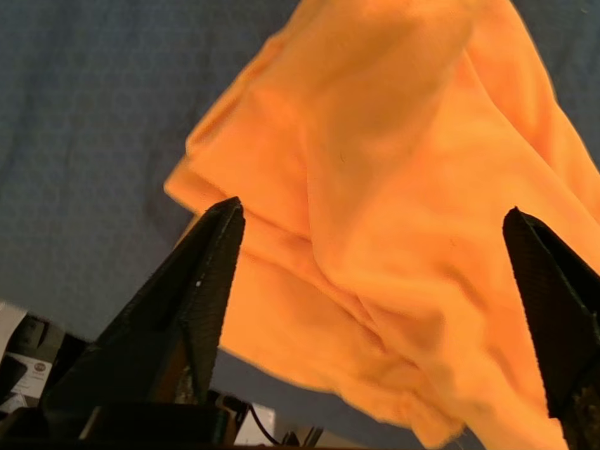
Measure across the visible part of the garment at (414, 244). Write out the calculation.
Physical span ≈ 19.8 cm
Endpoints: (234, 353), (581, 143)
Span in pixels = √((581 − 234)² + (353 − 143)²) = 406 px
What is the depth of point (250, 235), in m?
0.17
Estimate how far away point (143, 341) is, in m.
0.07
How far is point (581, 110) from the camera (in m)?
0.20
